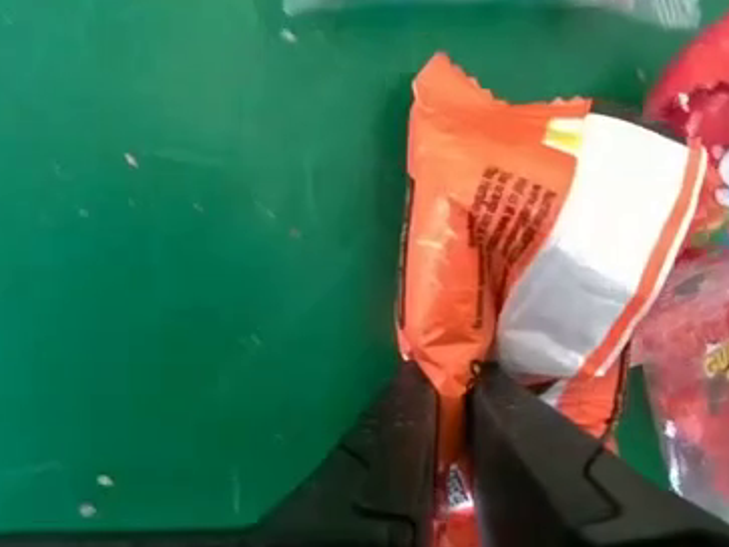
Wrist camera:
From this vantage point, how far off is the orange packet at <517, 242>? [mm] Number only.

93

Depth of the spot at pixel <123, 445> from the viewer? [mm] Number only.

92

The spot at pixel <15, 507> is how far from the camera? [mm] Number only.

88

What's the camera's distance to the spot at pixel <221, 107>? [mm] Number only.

95

